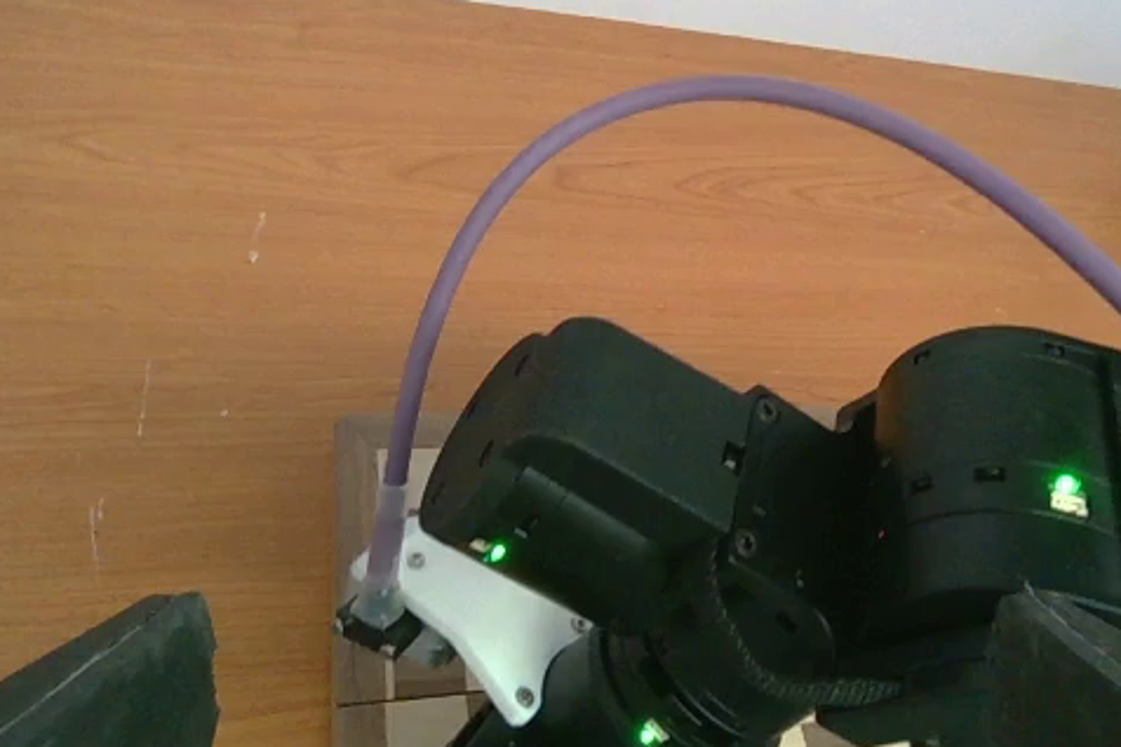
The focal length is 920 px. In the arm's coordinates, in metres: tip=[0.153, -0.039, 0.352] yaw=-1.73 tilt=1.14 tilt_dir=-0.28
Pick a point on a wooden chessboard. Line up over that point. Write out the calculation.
Wooden chessboard: pixel (400, 710)
Where the gripper would land: below the picture
Offset right in the picture ≈ -0.003 m
Offset up in the picture ≈ 0.083 m
Picture right, in the arm's axes = (cos(yaw), sin(yaw)) = (cos(-1.73), sin(-1.73)) = (-0.159, -0.987)
Picture up, in the arm's axes = (-sin(yaw), cos(yaw)) = (0.987, -0.159)
Move = offset right · picture right + offset up · picture up = -0.003 · (-0.159, -0.987) + 0.083 · (0.987, -0.159) = (0.082, -0.010) m
Goal = tip + move = (0.153, -0.039) + (0.082, -0.010) = (0.235, -0.049) m
Length of the move = √(0.082² + (-0.010)²) = 0.083 m
Lined up before the move (within 0.02 m)? 0.083 ≥ 0.02, so no
